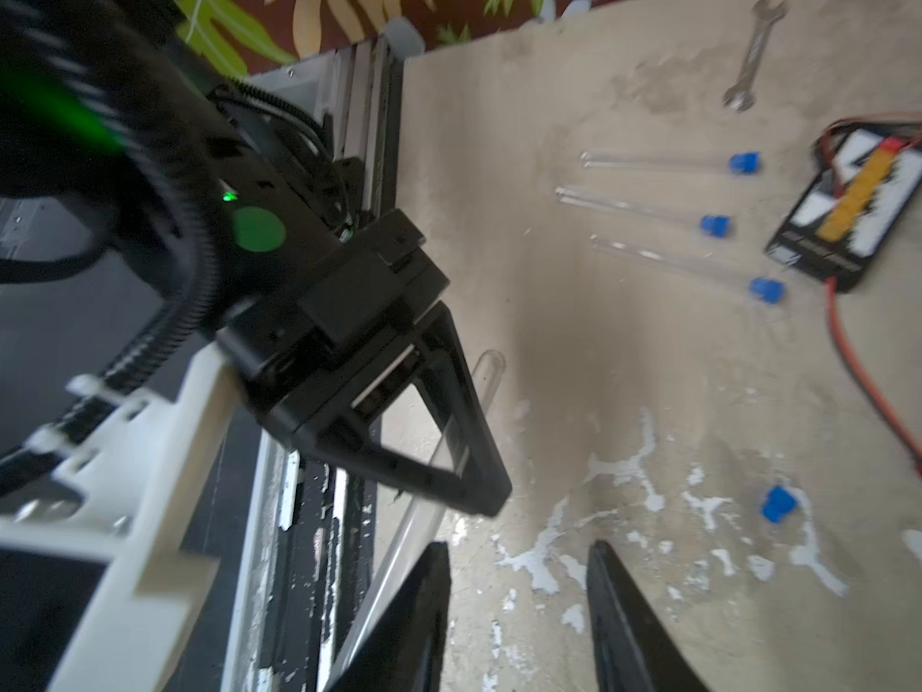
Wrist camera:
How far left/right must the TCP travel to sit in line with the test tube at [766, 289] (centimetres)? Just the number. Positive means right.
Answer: 19.4
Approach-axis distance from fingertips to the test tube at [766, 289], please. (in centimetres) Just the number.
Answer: 22.9
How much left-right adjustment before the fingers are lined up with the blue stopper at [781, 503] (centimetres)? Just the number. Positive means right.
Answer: 17.3
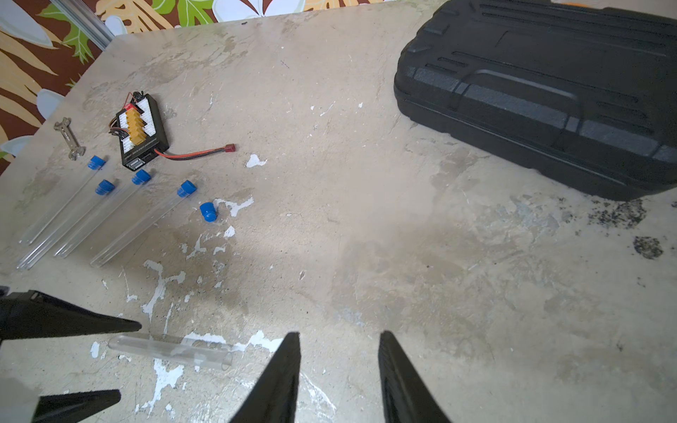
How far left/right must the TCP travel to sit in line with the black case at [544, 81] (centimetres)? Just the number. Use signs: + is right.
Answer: 17.2
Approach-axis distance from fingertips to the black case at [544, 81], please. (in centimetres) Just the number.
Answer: 16.1
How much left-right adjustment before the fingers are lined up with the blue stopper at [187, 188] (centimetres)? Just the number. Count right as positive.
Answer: -20.6
